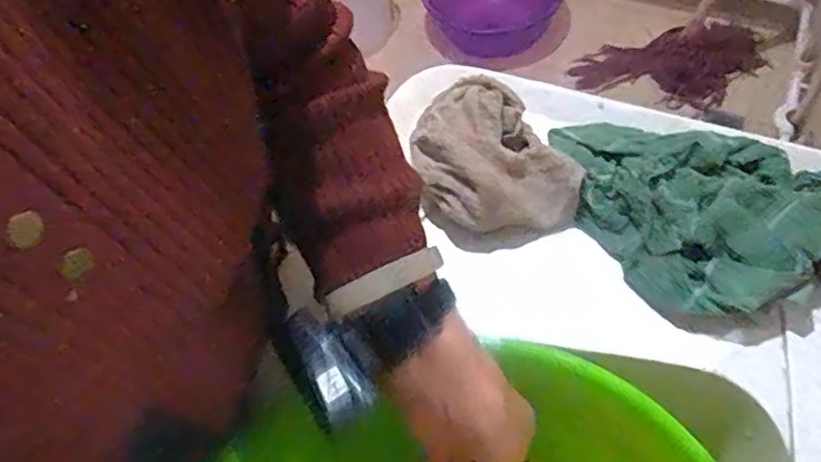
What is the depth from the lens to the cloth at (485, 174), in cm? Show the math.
Edges: (442, 91), (563, 230)
Real size across the view ≈ 14.7 cm
Apparent size = √((563 - 442)² + (230 - 91)²) = 184 px
Focal length ≈ 680 px
Depth = focal length · real size / apparent size = 680 · 14.7 / 184 = 54.3 cm
